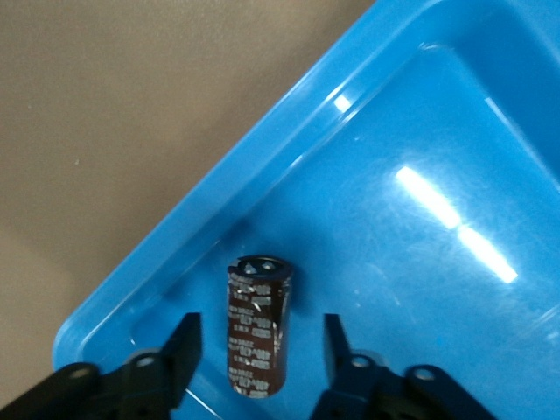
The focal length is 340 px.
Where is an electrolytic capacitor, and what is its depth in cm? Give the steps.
Position in the image: (259, 289)
Edges: (260, 255), (260, 397)
Apparent size = 397 - 255 = 142 px
Real size ≈ 6.5 cm
Distance = focal length × real size / apparent size = 340 × 6.5 / 142 = 15.6 cm
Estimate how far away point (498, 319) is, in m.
0.168
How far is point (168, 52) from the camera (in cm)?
14.8
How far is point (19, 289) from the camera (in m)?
0.183
